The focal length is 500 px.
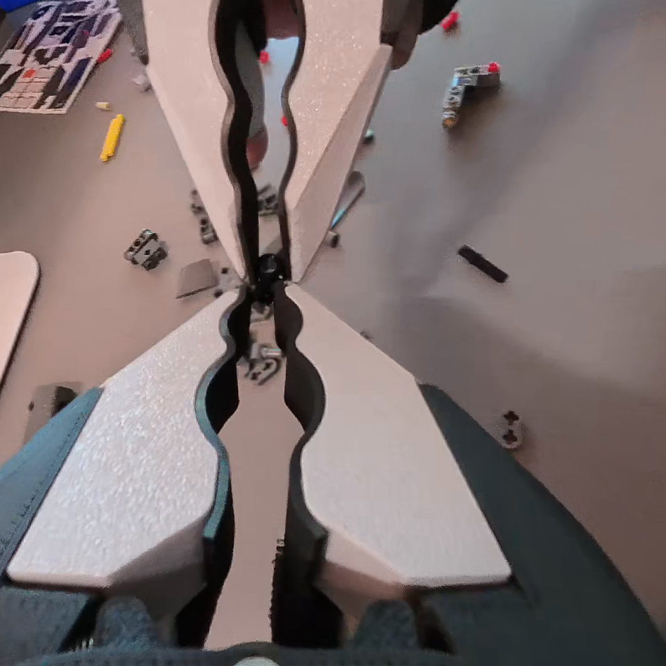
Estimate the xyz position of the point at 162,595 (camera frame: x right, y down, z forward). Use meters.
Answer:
(-0.024, 0.036, 0.066)

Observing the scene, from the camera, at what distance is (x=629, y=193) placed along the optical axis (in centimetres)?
23.5

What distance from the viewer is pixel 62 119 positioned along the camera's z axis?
391mm

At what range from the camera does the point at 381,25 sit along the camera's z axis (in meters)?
0.122

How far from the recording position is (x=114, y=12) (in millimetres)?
435

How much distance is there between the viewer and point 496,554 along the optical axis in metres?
0.069

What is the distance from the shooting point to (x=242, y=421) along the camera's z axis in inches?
9.03

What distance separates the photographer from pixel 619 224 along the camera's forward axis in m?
0.230

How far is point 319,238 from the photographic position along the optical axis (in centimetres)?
14.4

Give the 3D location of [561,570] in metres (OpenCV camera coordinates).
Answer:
(0.028, 0.030, 0.068)

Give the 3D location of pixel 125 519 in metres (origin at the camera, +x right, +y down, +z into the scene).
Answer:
(-0.030, 0.026, 0.066)

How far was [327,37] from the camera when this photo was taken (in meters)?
0.124
